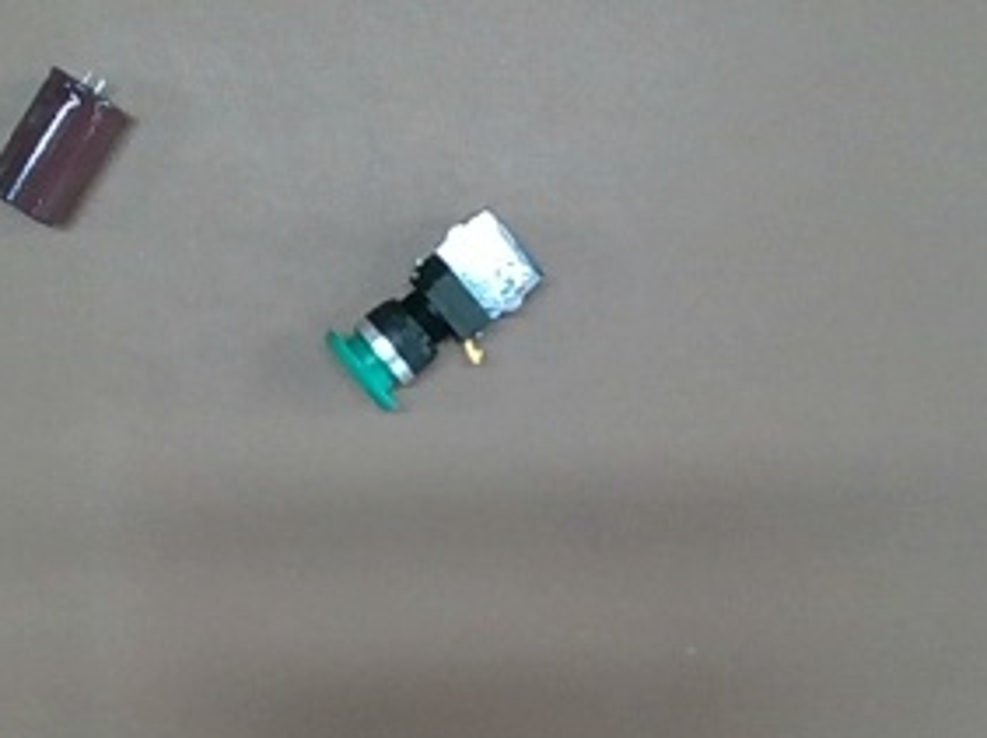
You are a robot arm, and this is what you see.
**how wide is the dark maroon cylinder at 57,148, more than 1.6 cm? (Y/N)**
Y

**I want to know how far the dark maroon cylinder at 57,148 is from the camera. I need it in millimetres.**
about 490 mm

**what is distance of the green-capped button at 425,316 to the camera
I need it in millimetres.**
about 497 mm

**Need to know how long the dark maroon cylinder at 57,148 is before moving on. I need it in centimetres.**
about 5.5 cm

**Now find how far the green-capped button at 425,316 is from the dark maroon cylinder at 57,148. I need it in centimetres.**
about 14.6 cm

